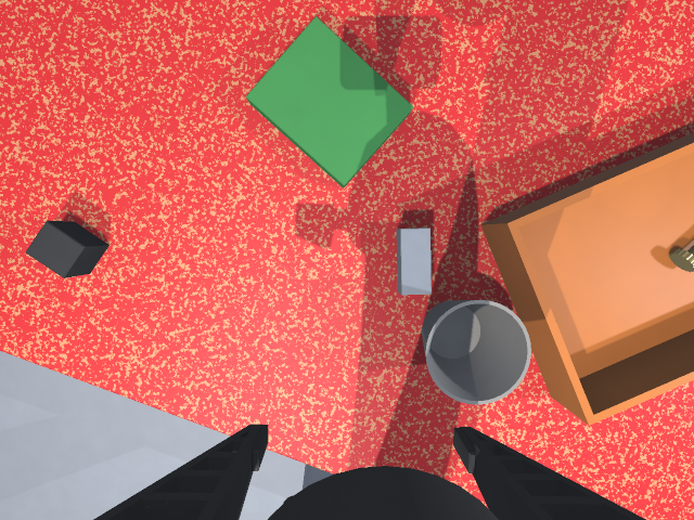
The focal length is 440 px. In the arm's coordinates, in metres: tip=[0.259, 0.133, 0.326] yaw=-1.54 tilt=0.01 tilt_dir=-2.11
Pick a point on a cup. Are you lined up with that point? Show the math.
Cup: at (475, 350)
Where the gripper would land: (343, 307)
Error right in the image ≈ 0.128 m
Error up in the image ≈ -0.039 m
Image right, in the arm's axes = (cos(yaw), sin(yaw)) = (cos(-1.54), sin(-1.54)) = (0.031, -1.000)
Image up, in the arm's axes = (-sin(yaw), cos(yaw)) = (1.000, 0.031)
Move = error right * image right + error up * image up = 0.128 * (0.031, -1.000) + (-0.039) * (1.000, 0.031) = (-0.035, -0.129) m
Goal = tip + move = (0.259, 0.133) + (-0.035, -0.129) = (0.224, 0.004) m
Distance to move = sqrt((-0.035)^2 + (-0.129)^2) = 0.134 m
Lined up (within 0.02 m)? 0.134 >= 0.02, so no
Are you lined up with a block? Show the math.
Block: at (413, 261)
Where the gripper would land: (343, 307)
Error right in the image ≈ 0.061 m
Error up in the image ≈ 0.047 m
Image right, in the arm's axes = (cos(yaw), sin(yaw)) = (cos(-1.54), sin(-1.54)) = (0.031, -1.000)
Image up, in the arm's axes = (-sin(yaw), cos(yaw)) = (1.000, 0.031)
Move = error right * image right + error up * image up = 0.061 * (0.031, -1.000) + 0.047 * (1.000, 0.031) = (0.049, -0.060) m
Goal = tip + move = (0.259, 0.133) + (0.049, -0.060) = (0.308, 0.073) m
Distance to move = sqrt(0.049^2 + (-0.060)^2) = 0.077 m
Lined up (within 0.02 m)? 0.077 >= 0.02, so no
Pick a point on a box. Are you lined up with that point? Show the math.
Box: at (329, 102)
Where the gripper would land: (343, 307)
Error right in the image ≈ -0.017 m
Error up in the image ≈ 0.186 m
Image right, in the arm's axes = (cos(yaw), sin(yaw)) = (cos(-1.54), sin(-1.54)) = (0.031, -1.000)
Image up, in the arm's axes = (-sin(yaw), cos(yaw)) = (1.000, 0.031)
Move = error right * image right + error up * image up = -0.017 * (0.031, -1.000) + 0.186 * (1.000, 0.031) = (0.185, 0.023) m
Goal = tip + move = (0.259, 0.133) + (0.185, 0.023) = (0.444, 0.156) m
Distance to move = sqrt(0.185^2 + 0.023^2) = 0.186 m
Lined up (within 0.02 m)? 0.186 >= 0.02, so no
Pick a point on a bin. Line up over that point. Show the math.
Bin: at (606, 282)
Where the gripper would land: (343, 307)
Error right in the image ≈ 0.256 m
Error up in the image ≈ 0.029 m
Image right, in the arm's axes = (cos(yaw), sin(yaw)) = (cos(-1.54), sin(-1.54)) = (0.031, -1.000)
Image up, in the arm's axes = (-sin(yaw), cos(yaw)) = (1.000, 0.031)
Move = error right * image right + error up * image up = 0.256 * (0.031, -1.000) + 0.029 * (1.000, 0.031) = (0.037, -0.255) m
Goal = tip + move = (0.259, 0.133) + (0.037, -0.255) = (0.296, -0.122) m
Distance to move = sqrt(0.037^2 + (-0.255)^2) = 0.258 m
Lined up before the move (within 0.02 m)? 0.258 >= 0.02, so no
